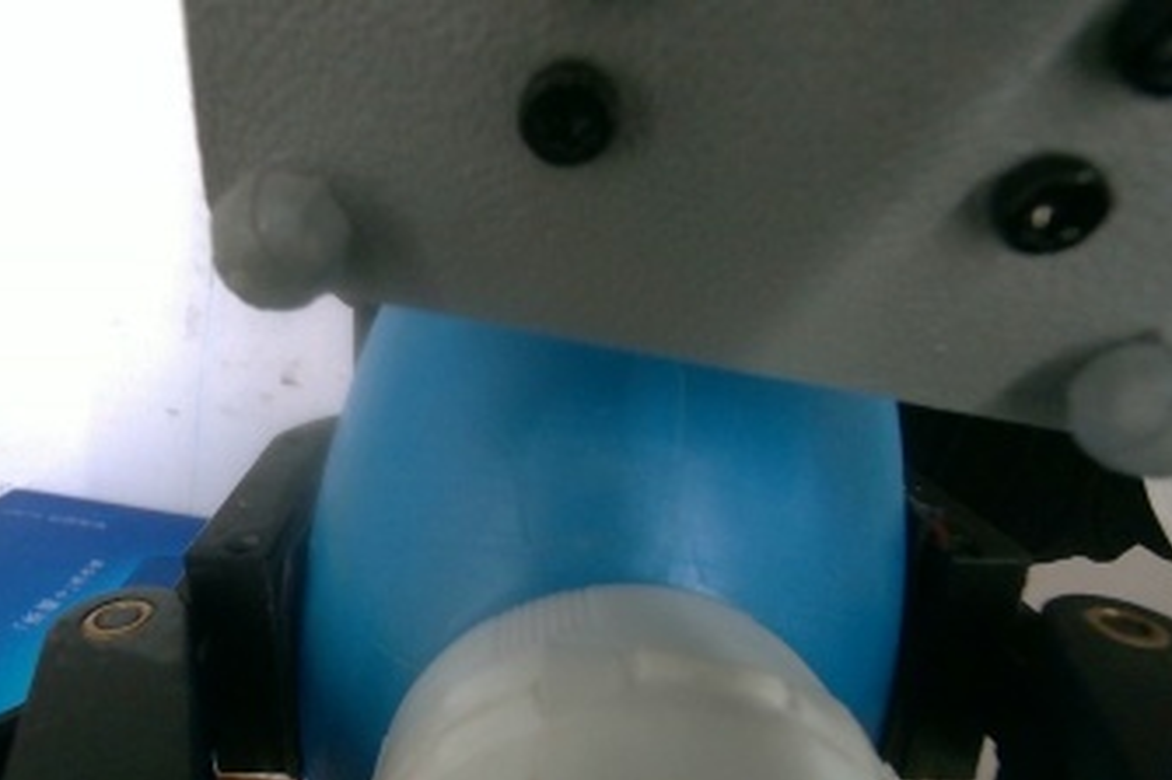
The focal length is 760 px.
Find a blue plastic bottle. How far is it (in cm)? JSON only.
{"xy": [551, 466], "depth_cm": 6.9}
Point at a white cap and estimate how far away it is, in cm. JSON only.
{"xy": [617, 715], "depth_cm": 5.1}
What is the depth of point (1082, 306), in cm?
5.0
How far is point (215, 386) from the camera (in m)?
0.358
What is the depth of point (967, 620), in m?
0.074
